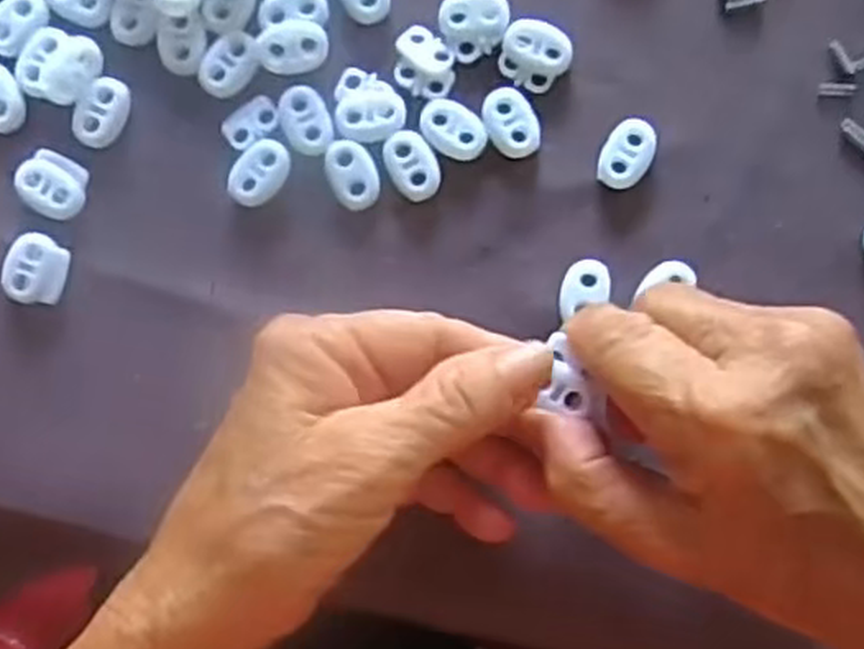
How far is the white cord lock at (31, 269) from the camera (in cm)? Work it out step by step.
Endpoints: (34, 232), (34, 305)
True size ~ 2.3 cm
Apparent size = 305 - 232 = 73 px
Focal length ~ 940 px
Depth = focal length * true size / apparent size = 940 * 2.3 / 73 = 29.6 cm
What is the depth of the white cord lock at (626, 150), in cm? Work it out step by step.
Endpoints: (626, 118), (626, 190)
True size ~ 2.3 cm
Apparent size = 190 - 118 = 72 px
Depth = focal length * true size / apparent size = 940 * 2.3 / 72 = 30.0 cm
